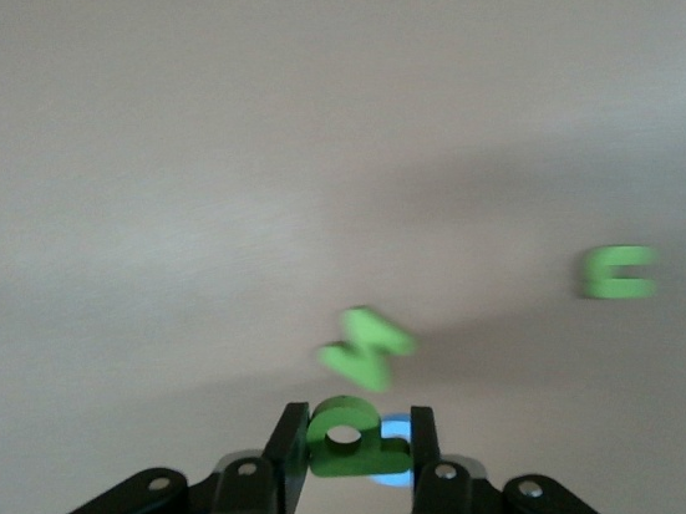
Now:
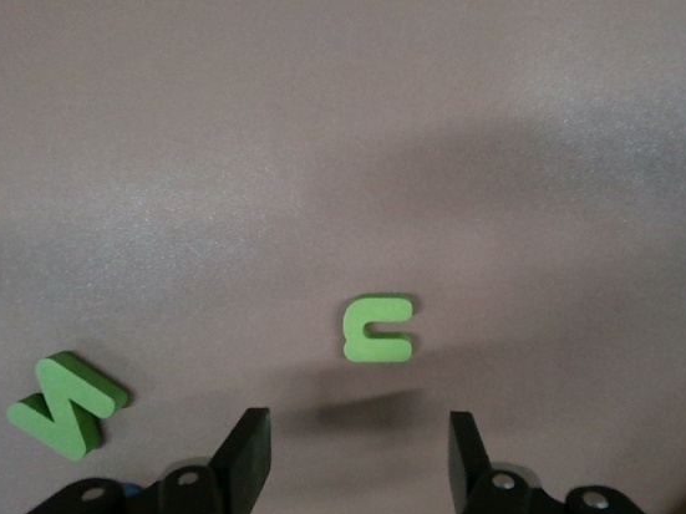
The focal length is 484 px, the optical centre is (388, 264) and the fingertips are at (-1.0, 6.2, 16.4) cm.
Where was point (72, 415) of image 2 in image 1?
[374, 354]
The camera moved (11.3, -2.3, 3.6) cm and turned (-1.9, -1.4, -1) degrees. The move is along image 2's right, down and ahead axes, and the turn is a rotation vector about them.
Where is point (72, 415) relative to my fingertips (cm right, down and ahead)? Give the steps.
In image 1: (374, 354)
Lens distortion: small
Corrected for the turn = (374, 354) rotated by (1.9, 1.4, 1) degrees = (384, 337)
Shift in x = 384 - 72 = 312 px
Pixels from centre = 384 - 388 = -4 px
Depth = (focal length * move right - pixels from centre * move ahead) / shift = (484 * 11.3 - (-4) * 3.6) / 312 = (5469.2 - (-14.4)) / 312 = 5483.6 / 312 = 17.6 cm
Right of the camera ~ -11.6 cm
Down from the camera ~ 5.6 cm
Offset = (right, down, depth) - fingertips = (-11.6, 5.6, 17.6) - (-1.0, 6.2, 16.4) = (-10.6, -0.6, 1.2) cm
Between the fingers? no
